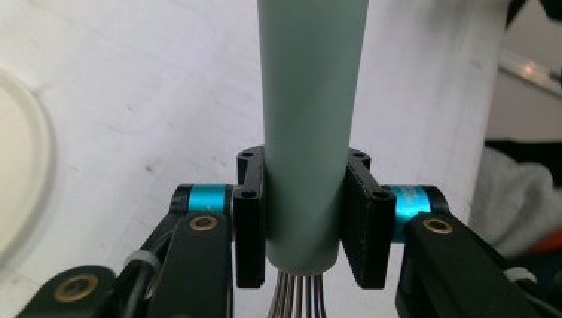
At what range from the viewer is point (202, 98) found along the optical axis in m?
0.286

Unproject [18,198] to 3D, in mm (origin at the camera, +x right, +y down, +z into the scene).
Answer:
(-188, 28, 223)

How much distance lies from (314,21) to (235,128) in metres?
0.226

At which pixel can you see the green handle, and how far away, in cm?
(309, 119), 6.7 cm

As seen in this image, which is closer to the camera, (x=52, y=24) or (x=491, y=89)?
(x=52, y=24)

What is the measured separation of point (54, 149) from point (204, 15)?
0.611 ft

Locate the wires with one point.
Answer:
[299,306]

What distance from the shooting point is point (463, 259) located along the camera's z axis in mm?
57

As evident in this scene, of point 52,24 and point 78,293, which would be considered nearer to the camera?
point 78,293

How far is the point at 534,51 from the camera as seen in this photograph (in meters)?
0.982

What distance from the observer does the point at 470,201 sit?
0.948 feet

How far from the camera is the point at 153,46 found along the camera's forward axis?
29.9 cm

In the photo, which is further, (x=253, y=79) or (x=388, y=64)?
(x=388, y=64)

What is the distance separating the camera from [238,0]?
0.335 meters

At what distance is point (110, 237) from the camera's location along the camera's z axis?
23.2 cm

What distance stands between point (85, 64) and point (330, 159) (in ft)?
0.957

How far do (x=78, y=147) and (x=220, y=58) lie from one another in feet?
0.480

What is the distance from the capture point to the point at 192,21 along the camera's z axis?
1.037 feet

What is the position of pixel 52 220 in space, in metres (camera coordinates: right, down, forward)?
(-0.168, 0.045, 0.230)
